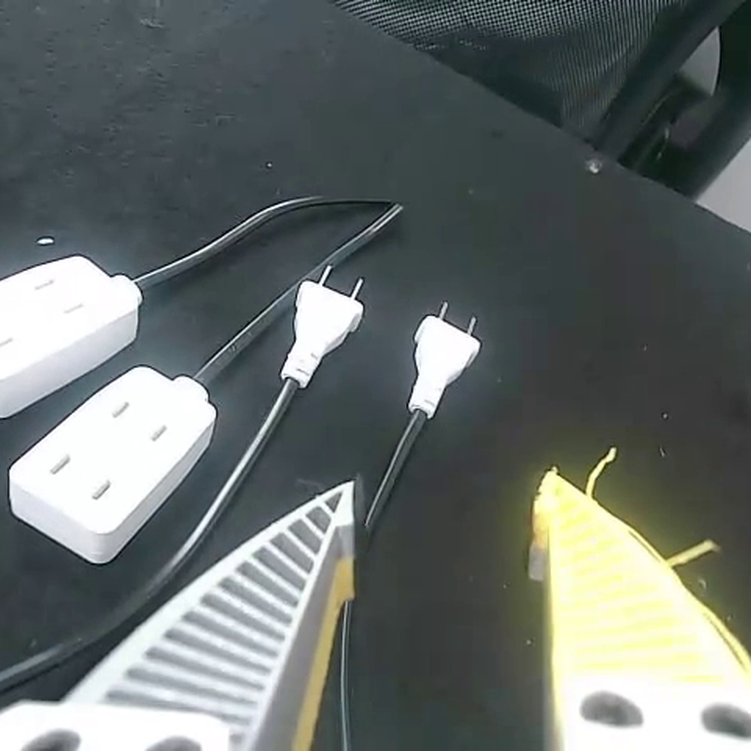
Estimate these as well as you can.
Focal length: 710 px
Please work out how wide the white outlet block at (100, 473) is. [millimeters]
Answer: My estimate is 32 millimeters.
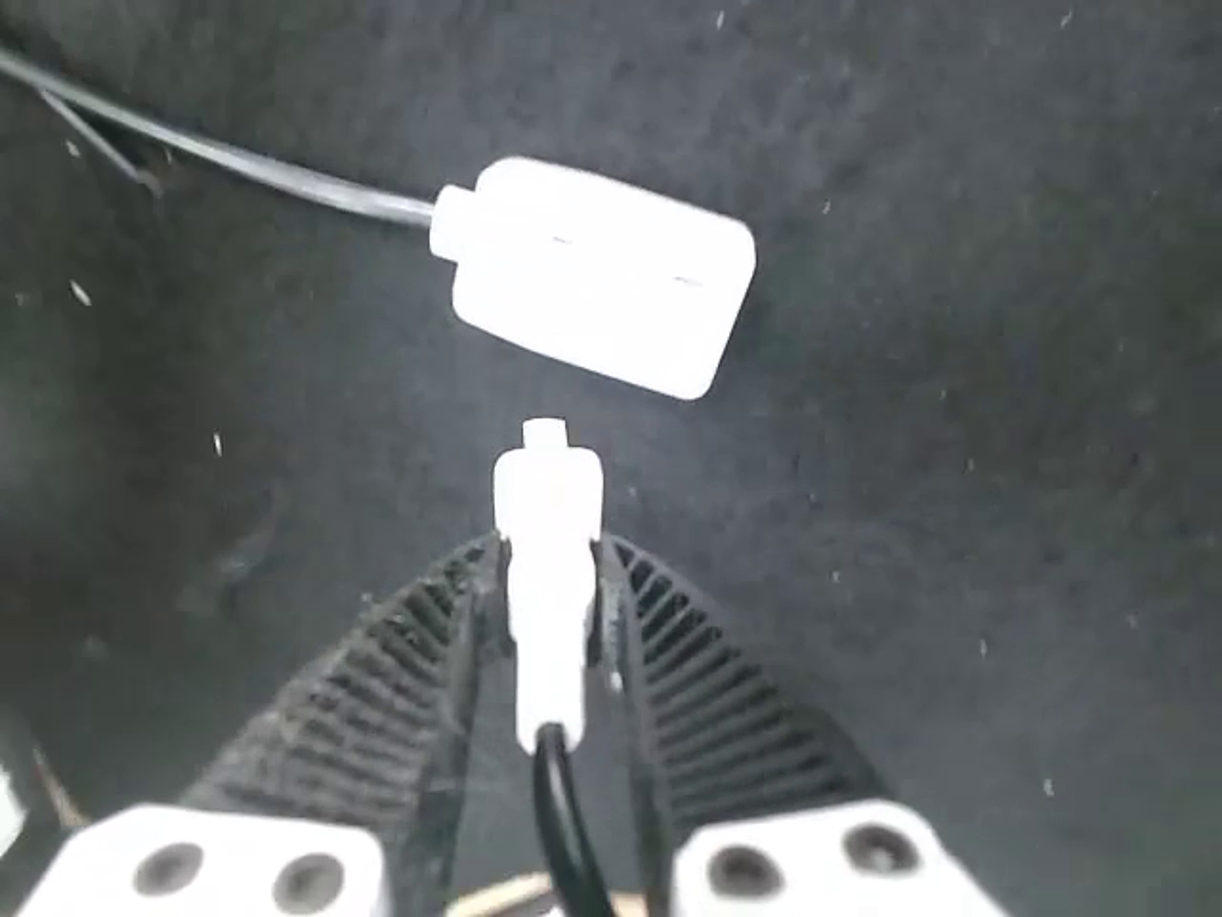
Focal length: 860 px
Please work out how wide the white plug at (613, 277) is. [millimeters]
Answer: My estimate is 33 millimeters.
